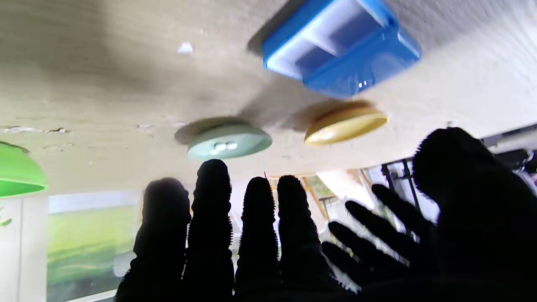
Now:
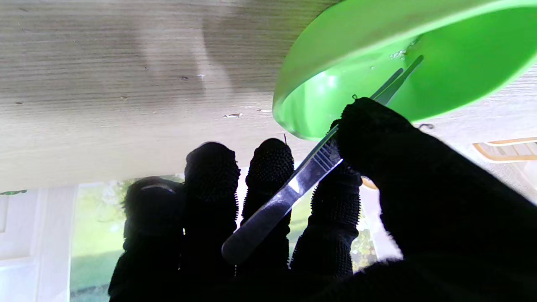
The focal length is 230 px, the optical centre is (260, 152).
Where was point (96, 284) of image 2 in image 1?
out of view
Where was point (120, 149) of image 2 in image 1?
out of view
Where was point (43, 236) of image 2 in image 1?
out of view
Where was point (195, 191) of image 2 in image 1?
moved
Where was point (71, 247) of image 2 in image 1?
out of view
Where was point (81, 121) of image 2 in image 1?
out of view
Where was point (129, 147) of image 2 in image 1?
out of view
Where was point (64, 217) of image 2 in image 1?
out of view
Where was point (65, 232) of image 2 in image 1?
out of view
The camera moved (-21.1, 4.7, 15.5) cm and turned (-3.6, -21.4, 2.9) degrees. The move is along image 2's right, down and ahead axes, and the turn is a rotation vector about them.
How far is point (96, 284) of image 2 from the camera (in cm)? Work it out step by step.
In image 1: out of view, so can't triangulate
Depth by eye: about 36.4 cm
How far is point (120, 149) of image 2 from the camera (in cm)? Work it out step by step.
In image 1: out of view, so can't triangulate
Depth by eye: about 23.6 cm
